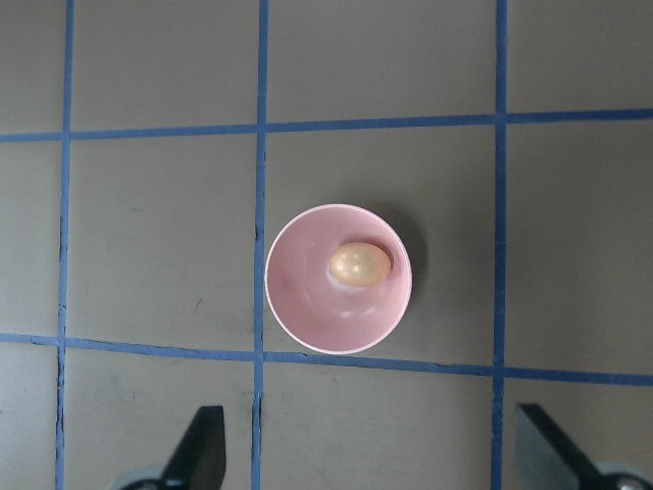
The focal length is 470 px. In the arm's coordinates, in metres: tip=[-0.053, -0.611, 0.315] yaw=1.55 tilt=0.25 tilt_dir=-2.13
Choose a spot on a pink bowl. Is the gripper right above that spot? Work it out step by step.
Pink bowl: pixel (332, 316)
Spot straight below the gripper: (408, 310)
Gap right in the picture: about -0.075 m
Gap up in the picture: about -0.007 m
Picture right, in the arm's axes = (cos(yaw), sin(yaw)) = (cos(1.55), sin(1.55)) = (0.021, 1.000)
Picture up, in the arm's axes = (-sin(yaw), cos(yaw)) = (-1.000, 0.021)
Move = gap right * picture right + gap up * picture up = -0.075 * (0.021, 1.000) + (-0.007) * (-1.000, 0.021) = (0.005, -0.075) m
Goal = tip + move = (-0.053, -0.611) + (0.005, -0.075) = (-0.048, -0.686) m
Length of the move = sqrt(0.005^2 + (-0.075)^2) = 0.075 m
Lined up (within 0.02 m)? 0.075 >= 0.02, so no
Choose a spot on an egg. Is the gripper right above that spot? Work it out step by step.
Egg: pixel (359, 264)
Spot straight below the gripper: (408, 310)
Gap right in the picture: about -0.043 m
Gap up in the picture: about 0.046 m
Picture right, in the arm's axes = (cos(yaw), sin(yaw)) = (cos(1.55), sin(1.55)) = (0.021, 1.000)
Picture up, in the arm's axes = (-sin(yaw), cos(yaw)) = (-1.000, 0.021)
Move = gap right * picture right + gap up * picture up = -0.043 * (0.021, 1.000) + 0.046 * (-1.000, 0.021) = (-0.047, -0.042) m
Goal = tip + move = (-0.053, -0.611) + (-0.047, -0.042) = (-0.100, -0.653) m
Length of the move = sqrt((-0.047)^2 + (-0.042)^2) = 0.063 m
Lined up (within 0.02 m)? 0.063 >= 0.02, so no
